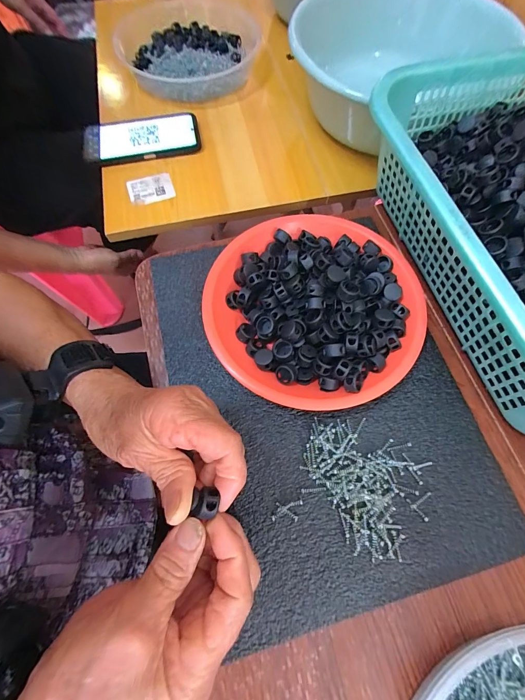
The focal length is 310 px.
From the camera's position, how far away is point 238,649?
0.203 meters

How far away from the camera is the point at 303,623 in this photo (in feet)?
0.682

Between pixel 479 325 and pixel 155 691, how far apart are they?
0.312m

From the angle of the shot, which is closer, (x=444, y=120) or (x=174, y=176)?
(x=444, y=120)

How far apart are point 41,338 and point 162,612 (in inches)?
8.47

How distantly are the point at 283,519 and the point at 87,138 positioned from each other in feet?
1.797

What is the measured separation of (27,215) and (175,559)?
675mm

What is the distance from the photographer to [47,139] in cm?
53.7

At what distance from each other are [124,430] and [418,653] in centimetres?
25.4

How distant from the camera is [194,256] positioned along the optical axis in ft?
1.064

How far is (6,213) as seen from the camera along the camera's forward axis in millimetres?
591

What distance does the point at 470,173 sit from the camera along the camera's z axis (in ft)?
0.876

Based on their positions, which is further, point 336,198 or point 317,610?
point 336,198

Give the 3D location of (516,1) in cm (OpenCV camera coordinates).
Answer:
(37.4, -51.0, 44.2)

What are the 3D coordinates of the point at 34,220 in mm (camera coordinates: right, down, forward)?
(-420, -240, 594)

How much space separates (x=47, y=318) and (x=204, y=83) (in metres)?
0.455

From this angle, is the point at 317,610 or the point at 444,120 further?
the point at 444,120

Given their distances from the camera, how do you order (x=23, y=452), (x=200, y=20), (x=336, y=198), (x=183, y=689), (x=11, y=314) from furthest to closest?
(x=200, y=20)
(x=336, y=198)
(x=11, y=314)
(x=23, y=452)
(x=183, y=689)

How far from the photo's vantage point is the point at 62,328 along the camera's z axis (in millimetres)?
267

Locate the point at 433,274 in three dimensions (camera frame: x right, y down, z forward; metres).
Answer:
(0.170, -0.074, 0.297)

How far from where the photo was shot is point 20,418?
7.92 inches

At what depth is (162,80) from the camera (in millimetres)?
462

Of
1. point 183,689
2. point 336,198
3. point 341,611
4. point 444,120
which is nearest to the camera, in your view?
point 183,689
